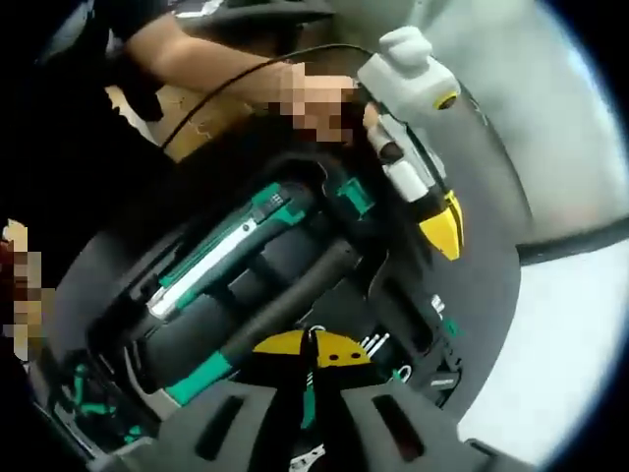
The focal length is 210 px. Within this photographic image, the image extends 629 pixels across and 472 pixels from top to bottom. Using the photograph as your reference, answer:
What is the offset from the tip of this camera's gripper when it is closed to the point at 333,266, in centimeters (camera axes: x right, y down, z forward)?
(0.5, -3.2, 2.8)

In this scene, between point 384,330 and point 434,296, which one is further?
point 434,296

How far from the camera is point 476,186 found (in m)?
0.336

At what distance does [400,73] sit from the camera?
0.362 ft

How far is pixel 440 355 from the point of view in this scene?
7.09 inches

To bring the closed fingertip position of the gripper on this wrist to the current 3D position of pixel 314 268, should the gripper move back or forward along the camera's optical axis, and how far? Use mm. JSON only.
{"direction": "forward", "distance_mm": 24}

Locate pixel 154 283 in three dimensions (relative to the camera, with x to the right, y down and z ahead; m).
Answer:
(-0.113, 0.035, 0.116)

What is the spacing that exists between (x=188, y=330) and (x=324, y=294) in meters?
0.105

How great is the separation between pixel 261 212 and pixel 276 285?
2.12 inches

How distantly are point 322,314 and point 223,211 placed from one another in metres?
0.105

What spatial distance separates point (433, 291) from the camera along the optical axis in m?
0.230

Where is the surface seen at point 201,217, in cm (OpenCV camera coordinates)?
(-8.0, -1.3, 13.6)

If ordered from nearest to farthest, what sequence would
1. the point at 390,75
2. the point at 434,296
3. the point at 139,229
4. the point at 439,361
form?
the point at 390,75
the point at 139,229
the point at 439,361
the point at 434,296

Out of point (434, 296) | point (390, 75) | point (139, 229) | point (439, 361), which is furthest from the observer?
point (434, 296)

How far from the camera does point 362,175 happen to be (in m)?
0.219

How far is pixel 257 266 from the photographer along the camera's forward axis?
5.57 inches

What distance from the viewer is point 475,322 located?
0.255m

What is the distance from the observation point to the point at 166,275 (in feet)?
0.394

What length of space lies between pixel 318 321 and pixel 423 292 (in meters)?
0.114

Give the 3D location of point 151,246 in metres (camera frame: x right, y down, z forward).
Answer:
(-0.115, 0.008, 0.117)

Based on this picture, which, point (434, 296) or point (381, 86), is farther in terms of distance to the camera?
point (434, 296)

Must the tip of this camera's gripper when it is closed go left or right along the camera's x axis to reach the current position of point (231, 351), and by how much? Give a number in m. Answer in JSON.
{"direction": "left", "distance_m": 0.069}

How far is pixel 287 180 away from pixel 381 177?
12.7 cm

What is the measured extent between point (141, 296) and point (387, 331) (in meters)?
0.204

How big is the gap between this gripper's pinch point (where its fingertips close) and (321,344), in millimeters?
37

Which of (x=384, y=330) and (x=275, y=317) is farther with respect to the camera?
(x=384, y=330)

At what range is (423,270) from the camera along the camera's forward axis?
23.0 cm
